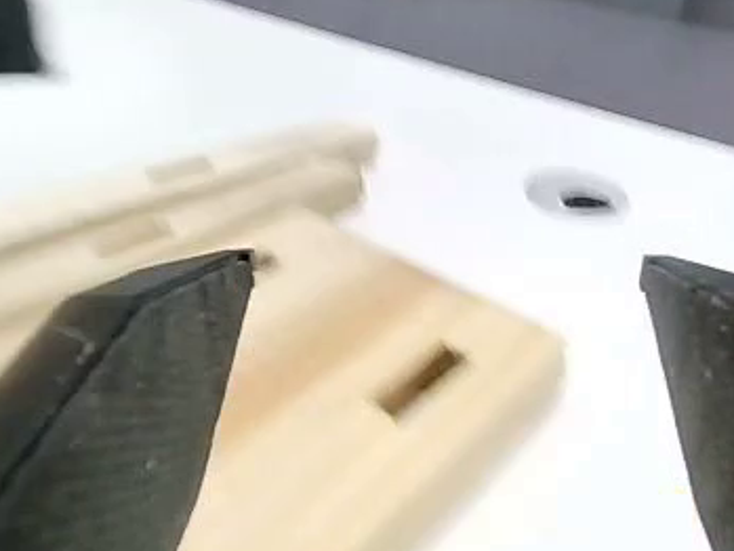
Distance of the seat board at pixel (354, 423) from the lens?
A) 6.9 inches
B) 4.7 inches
A
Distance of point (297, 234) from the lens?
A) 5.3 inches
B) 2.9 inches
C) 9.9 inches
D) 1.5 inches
C
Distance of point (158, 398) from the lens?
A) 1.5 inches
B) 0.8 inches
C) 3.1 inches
C
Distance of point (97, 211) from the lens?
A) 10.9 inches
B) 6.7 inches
A
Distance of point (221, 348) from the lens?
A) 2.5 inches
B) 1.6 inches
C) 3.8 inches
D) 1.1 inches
C
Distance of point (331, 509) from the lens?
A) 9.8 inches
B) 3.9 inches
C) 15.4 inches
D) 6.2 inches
D
